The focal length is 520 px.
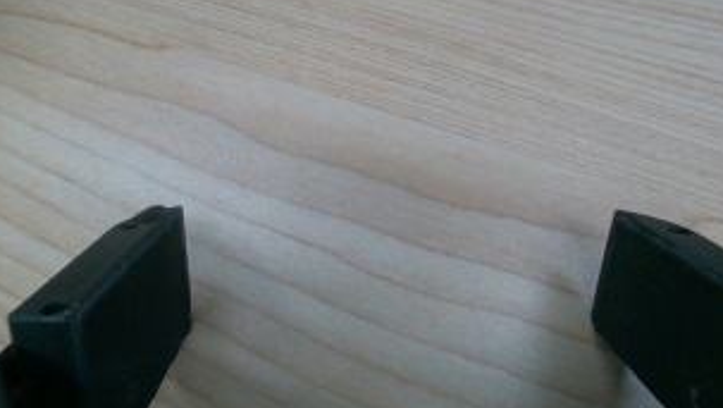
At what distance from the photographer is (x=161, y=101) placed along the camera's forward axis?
128 millimetres

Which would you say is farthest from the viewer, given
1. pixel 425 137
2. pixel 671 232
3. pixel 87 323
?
pixel 425 137

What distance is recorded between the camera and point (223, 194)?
116 millimetres

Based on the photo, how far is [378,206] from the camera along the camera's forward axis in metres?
0.115

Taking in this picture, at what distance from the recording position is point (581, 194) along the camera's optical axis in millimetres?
118

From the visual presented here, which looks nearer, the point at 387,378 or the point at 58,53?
the point at 387,378

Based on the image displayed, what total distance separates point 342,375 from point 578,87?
0.301ft

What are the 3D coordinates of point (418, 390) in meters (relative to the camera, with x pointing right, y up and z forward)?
(0.011, -0.035, 0.096)

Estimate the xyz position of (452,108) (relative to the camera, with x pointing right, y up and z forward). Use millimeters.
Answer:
(22, 23, 128)

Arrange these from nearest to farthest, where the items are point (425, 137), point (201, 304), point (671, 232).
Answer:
point (671, 232) → point (201, 304) → point (425, 137)

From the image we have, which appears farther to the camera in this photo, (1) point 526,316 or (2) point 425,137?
(2) point 425,137

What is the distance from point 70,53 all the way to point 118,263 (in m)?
0.092

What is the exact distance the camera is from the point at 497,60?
0.136 metres

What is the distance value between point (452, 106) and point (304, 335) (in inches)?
2.60

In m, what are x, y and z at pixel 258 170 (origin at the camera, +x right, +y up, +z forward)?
(-0.024, 0.008, 0.119)

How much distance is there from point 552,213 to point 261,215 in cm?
6.4

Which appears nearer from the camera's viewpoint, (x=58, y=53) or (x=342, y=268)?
(x=342, y=268)

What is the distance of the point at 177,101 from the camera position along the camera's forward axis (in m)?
0.128

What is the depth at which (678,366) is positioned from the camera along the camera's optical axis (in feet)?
0.239

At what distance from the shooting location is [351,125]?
125mm

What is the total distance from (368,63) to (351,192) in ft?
0.127

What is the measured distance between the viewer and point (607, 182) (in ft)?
0.392
